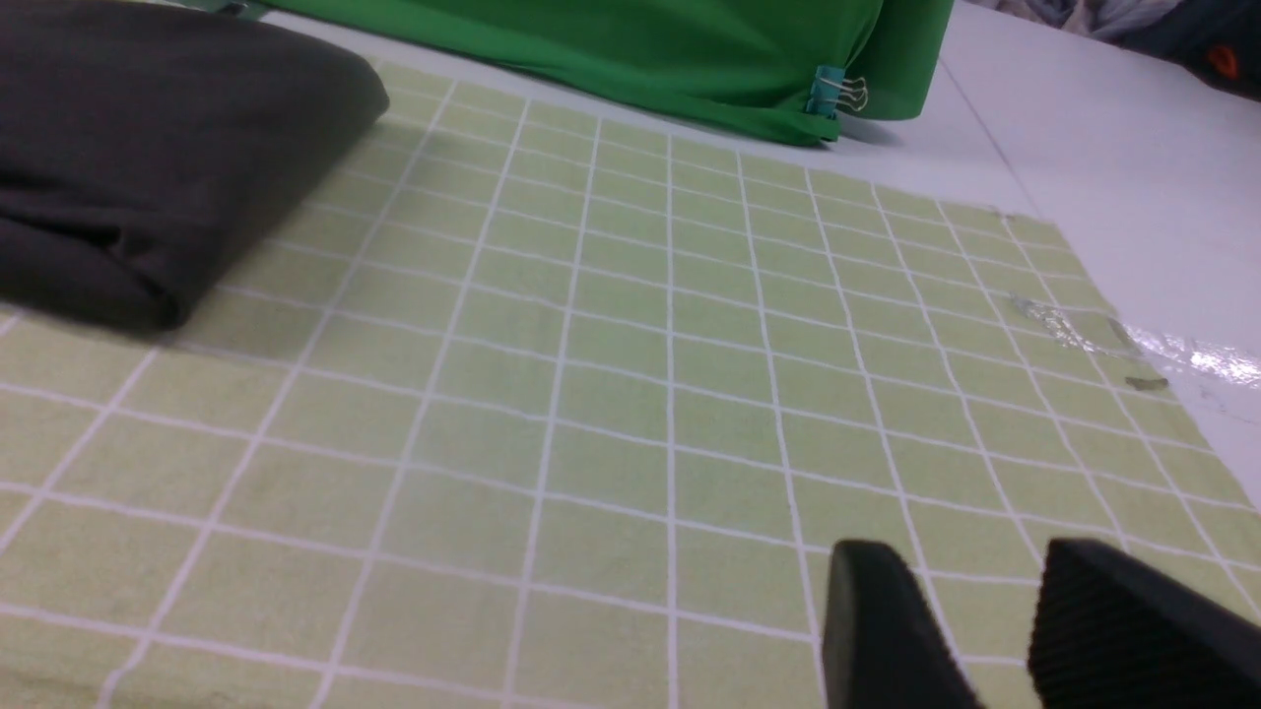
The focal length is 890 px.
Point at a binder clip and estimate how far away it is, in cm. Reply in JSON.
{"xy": [833, 90], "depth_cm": 63.5}
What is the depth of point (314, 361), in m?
0.327
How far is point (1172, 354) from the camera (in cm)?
48.1
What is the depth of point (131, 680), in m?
0.217
